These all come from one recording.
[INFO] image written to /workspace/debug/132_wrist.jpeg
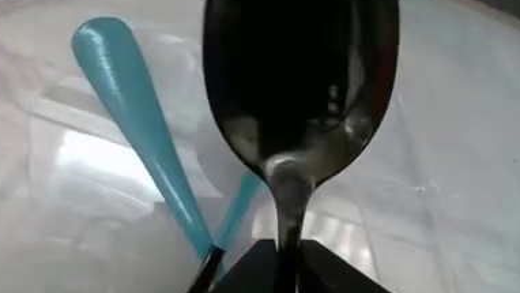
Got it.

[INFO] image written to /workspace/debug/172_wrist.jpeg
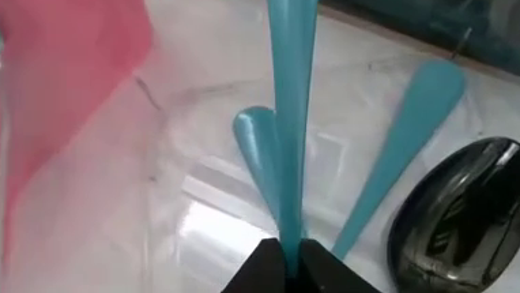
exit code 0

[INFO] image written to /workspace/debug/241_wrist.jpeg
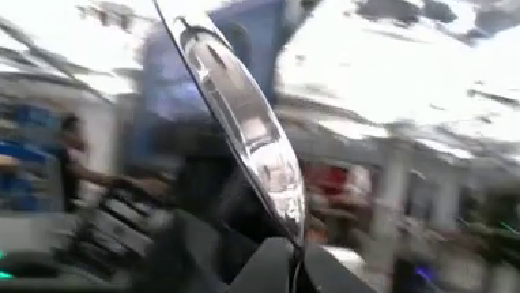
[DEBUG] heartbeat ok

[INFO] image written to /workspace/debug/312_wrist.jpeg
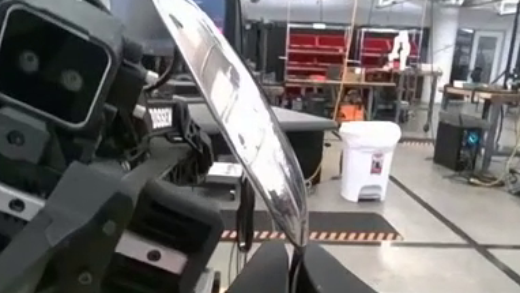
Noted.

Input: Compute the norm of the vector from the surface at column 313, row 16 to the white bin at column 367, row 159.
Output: Roughly 231.4 cm.
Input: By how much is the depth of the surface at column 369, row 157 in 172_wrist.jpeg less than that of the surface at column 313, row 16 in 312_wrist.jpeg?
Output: 493.8 cm.
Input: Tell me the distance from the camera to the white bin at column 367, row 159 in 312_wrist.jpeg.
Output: Roughly 345.7 cm.
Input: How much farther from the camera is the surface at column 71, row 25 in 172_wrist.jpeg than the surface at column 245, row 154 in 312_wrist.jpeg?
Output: 7.8 cm.
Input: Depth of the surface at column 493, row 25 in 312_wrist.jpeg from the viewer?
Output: Roughly 499.0 cm.
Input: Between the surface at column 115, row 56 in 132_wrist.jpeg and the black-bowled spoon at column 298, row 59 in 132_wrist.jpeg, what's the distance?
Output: Roughly 7.5 cm.
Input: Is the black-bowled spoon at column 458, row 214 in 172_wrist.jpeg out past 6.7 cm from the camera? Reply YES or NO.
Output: YES.
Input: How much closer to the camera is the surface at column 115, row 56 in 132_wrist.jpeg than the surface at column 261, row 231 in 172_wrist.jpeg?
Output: 3.5 cm.
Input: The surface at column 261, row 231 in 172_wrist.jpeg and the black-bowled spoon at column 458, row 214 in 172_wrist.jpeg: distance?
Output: Roughly 7.8 cm.
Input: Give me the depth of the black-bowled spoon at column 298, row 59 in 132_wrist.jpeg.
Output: Roughly 11.0 cm.
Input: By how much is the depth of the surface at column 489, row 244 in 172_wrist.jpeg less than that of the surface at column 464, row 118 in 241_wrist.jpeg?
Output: 431.3 cm.
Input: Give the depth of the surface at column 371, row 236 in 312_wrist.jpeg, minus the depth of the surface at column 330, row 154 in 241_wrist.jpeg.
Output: -175.7 cm.
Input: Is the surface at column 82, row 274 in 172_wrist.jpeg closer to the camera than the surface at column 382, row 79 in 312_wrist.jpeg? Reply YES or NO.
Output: YES.
